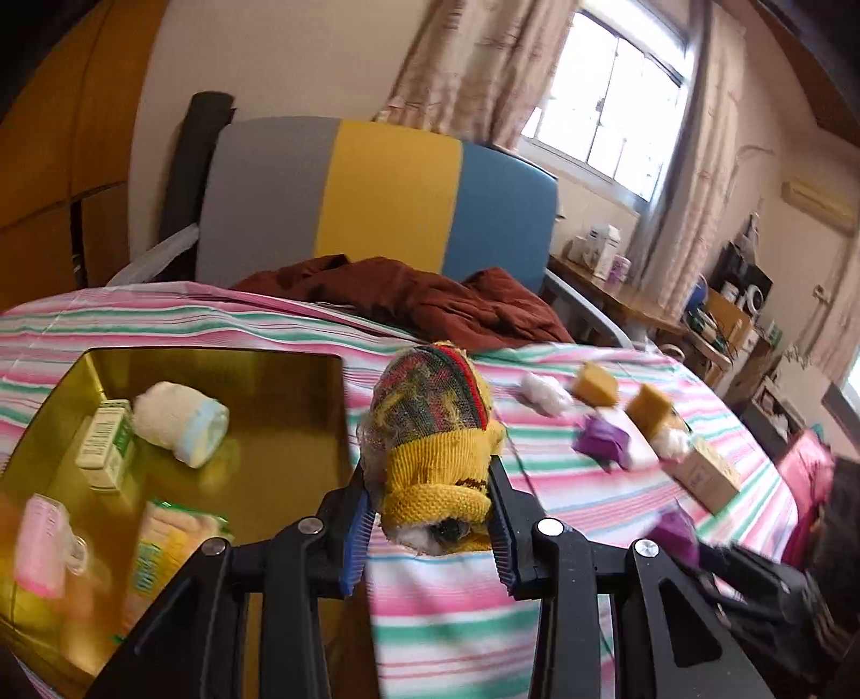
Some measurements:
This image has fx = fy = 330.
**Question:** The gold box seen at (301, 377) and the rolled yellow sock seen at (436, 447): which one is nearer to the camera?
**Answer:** the rolled yellow sock

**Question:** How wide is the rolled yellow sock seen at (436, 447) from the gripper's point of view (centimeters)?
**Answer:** approximately 4.1 centimeters

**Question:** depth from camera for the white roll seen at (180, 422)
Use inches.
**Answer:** approximately 7.4 inches

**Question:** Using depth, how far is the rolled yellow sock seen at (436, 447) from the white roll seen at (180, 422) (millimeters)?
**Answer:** approximately 206 millimeters

